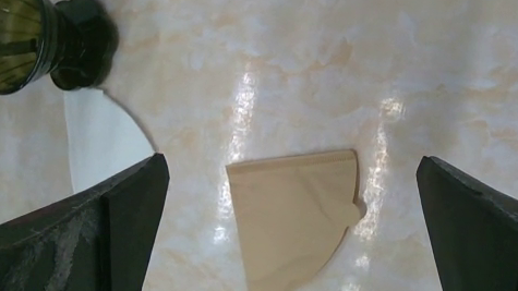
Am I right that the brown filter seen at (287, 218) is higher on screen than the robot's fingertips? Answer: No.
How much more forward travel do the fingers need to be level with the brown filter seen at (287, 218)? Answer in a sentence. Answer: The brown filter seen at (287, 218) lies ahead of the gripper tips, along the gripper axis, by 0.073 meters.
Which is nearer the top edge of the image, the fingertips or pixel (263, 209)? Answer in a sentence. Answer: The fingertips are nearer the top of the image than pixel (263, 209).
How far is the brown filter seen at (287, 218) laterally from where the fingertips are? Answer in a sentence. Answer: Seen from the wrist camera, the brown filter seen at (287, 218) is offset from the fingertips by 0.009 meters to the left.
